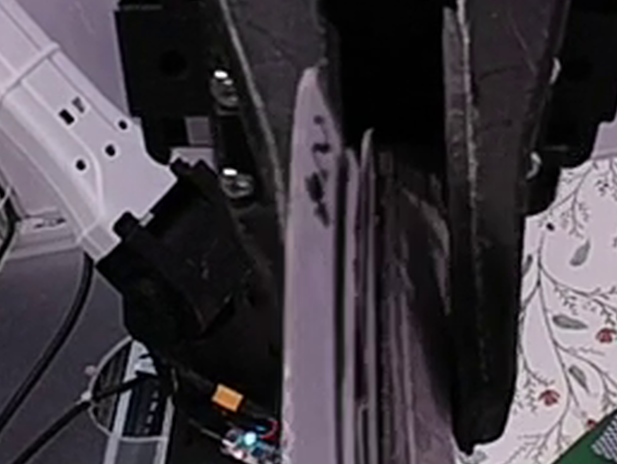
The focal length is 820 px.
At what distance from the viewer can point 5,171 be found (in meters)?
0.699

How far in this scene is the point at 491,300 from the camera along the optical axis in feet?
0.323

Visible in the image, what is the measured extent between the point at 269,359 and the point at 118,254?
0.439 feet

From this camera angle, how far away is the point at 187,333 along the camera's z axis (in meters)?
0.447

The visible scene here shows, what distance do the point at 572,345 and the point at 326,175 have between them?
1.380 feet

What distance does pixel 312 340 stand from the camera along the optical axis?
0.076 m

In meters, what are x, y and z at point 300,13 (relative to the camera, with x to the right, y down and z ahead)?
(-0.002, -0.032, 0.116)

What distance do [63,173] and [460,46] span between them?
33.3 centimetres

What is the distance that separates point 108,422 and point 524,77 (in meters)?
0.475

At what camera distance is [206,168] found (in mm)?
442

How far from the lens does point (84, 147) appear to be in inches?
16.33

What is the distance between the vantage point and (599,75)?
16.4cm

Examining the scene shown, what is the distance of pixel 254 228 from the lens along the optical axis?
0.149 metres

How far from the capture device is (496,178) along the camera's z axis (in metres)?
0.105

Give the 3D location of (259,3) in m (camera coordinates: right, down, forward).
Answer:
(-0.008, -0.034, 0.118)

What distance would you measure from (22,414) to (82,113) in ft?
0.822

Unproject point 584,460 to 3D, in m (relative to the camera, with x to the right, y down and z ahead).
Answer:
(0.147, 0.125, 0.412)
